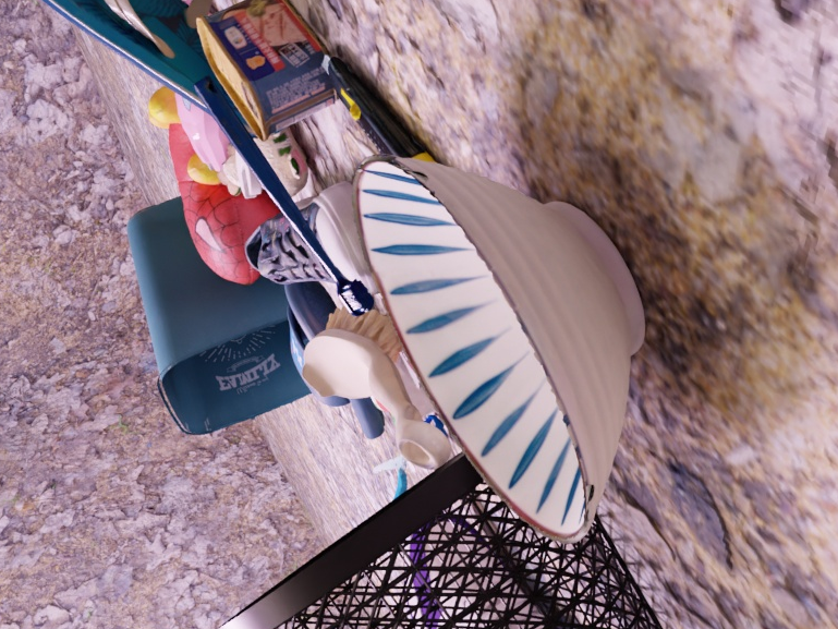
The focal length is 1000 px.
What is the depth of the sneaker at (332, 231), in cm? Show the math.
Opposite edges: (246, 249), (363, 249)
True size across the view ≈ 9.1 cm
Size in pixels = 363 - 246 = 117 px
Distance from the camera = focal length × true size / size in pixels = 1000 × 9.1 / 117 = 77.8 cm
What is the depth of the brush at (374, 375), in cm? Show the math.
Opposite edges: (306, 344), (453, 454)
True size across the view ≈ 11.3 cm
Size in pixels = √((453 - 306)² + (454 - 344)²) = 184 px
Distance from the camera = focal length × true size / size in pixels = 1000 × 11.3 / 184 = 61.4 cm
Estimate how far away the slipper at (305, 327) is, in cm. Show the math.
Opposite edges: (300, 282), (369, 439)
True size across the view ≈ 15.7 cm
Size in pixels = √((369 - 300)² + (439 - 282)²) = 171 px
Distance from the camera = focal length × true size / size in pixels = 1000 × 15.7 / 171 = 91.8 cm
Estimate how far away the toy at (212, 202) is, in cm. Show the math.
Opposite edges: (161, 87), (252, 283)
True size across the view ≈ 21.9 cm
Size in pixels = √((252 - 161)² + (283 - 87)²) = 216 px
Distance from the camera = focal length × true size / size in pixels = 1000 × 21.9 / 216 = 101.4 cm
